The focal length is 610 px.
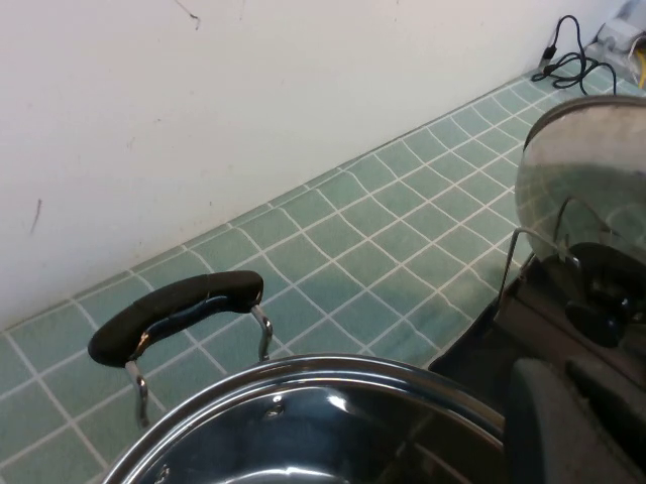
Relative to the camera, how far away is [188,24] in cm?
34.3

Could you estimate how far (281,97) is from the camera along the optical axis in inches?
17.60

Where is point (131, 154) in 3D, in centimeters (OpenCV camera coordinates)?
(-11.5, -5.9, 37.6)

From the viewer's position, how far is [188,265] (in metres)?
0.464

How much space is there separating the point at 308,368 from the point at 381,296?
0.594 feet

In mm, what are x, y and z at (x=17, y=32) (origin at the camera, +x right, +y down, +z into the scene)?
(-136, -98, 277)

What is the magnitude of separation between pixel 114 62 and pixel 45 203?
0.092 m

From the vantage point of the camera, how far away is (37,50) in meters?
0.290

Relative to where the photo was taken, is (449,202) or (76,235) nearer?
(76,235)

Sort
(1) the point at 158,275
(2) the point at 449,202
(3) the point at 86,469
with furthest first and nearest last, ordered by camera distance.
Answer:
(2) the point at 449,202 → (1) the point at 158,275 → (3) the point at 86,469

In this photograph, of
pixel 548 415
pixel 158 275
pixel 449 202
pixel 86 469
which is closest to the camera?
pixel 548 415

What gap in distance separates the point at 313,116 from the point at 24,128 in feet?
0.779

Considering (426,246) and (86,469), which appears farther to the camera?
(426,246)

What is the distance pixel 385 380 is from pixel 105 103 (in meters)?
0.214

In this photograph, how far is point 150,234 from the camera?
0.439 m

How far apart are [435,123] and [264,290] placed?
0.325m

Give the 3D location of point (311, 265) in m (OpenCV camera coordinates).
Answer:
(-0.006, 0.013, 0.488)

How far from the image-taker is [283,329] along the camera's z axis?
43.9 centimetres

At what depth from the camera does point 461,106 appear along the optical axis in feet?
2.328

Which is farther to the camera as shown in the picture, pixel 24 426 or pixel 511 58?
pixel 511 58

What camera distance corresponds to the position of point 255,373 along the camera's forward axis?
0.296 meters

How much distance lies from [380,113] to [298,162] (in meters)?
0.103

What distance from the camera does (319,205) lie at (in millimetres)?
541
